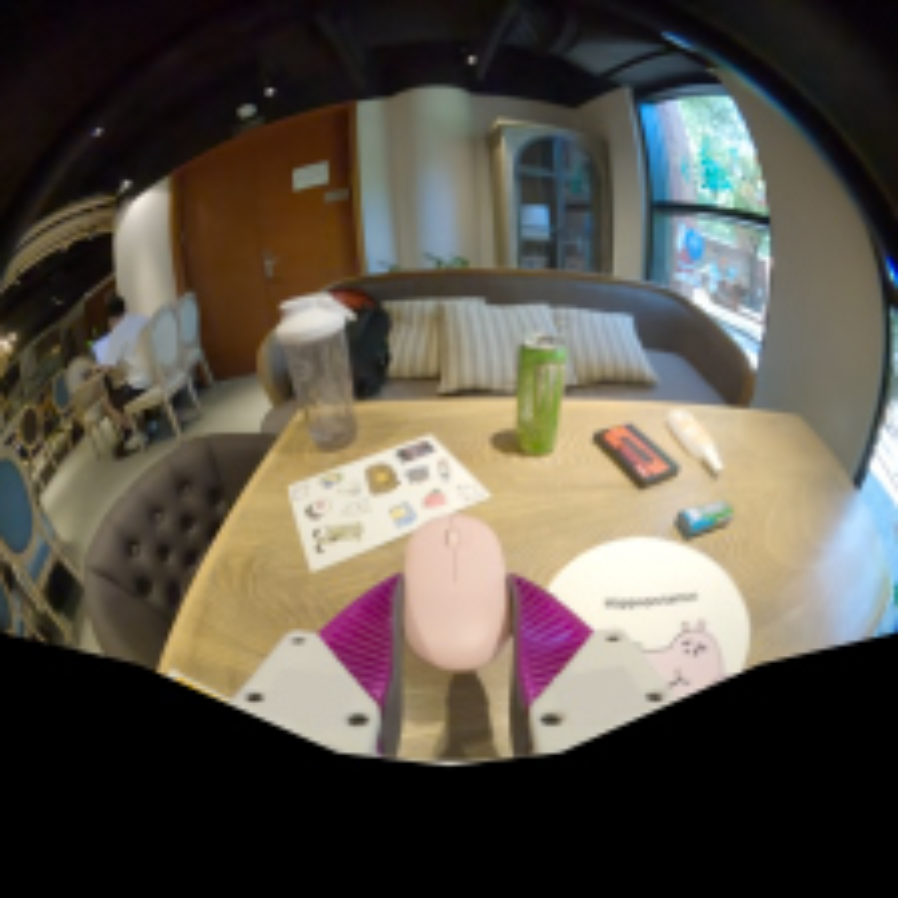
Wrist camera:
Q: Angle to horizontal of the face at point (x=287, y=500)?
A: 0°.
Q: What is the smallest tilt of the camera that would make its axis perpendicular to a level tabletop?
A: 54°.
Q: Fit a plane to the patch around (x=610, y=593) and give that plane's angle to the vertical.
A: 89°.
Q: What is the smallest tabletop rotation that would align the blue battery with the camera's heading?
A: 89°.
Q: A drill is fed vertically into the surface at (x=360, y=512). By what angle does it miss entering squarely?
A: 0°.
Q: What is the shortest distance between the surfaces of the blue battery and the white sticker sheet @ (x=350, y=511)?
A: 22.8 cm.
